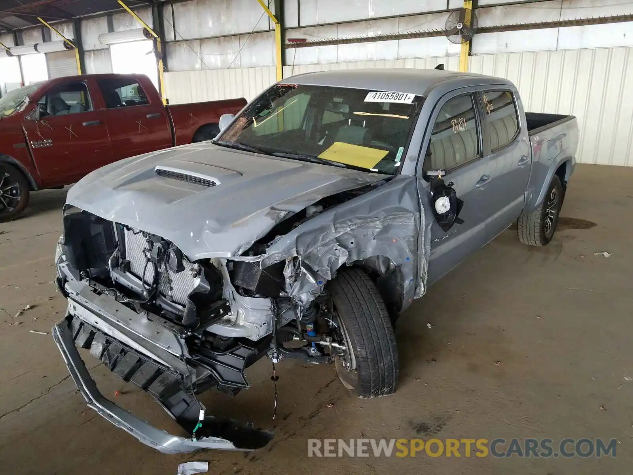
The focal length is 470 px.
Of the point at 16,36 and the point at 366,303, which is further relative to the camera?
the point at 16,36

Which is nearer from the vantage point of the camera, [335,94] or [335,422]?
[335,422]

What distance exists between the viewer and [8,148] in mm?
5922

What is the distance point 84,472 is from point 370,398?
4.98 feet

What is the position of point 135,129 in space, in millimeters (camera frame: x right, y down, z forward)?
(-2635, -1573, 6902)

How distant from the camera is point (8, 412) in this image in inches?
104

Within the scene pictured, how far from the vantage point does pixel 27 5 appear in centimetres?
1582

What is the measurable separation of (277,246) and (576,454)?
1.84 meters

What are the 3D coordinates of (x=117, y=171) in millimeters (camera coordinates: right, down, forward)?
(-1201, -395, 2857)

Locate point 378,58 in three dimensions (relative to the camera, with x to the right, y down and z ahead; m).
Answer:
(1.42, -4.13, 10.95)

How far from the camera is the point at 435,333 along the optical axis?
11.4ft

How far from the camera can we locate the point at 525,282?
169 inches

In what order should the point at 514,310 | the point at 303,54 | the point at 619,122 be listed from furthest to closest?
1. the point at 303,54
2. the point at 619,122
3. the point at 514,310

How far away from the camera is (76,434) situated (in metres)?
2.46

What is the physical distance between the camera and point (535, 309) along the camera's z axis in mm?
3805

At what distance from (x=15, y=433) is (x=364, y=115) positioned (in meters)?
2.72

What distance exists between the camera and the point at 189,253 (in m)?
2.06

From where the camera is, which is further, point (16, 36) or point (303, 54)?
point (16, 36)

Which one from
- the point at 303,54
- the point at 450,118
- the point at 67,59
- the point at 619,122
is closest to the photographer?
the point at 450,118

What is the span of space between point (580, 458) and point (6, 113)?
7.12m

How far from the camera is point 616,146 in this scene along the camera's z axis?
9008 millimetres

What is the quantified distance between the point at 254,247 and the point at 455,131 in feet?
5.90

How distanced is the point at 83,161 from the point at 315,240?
5401mm
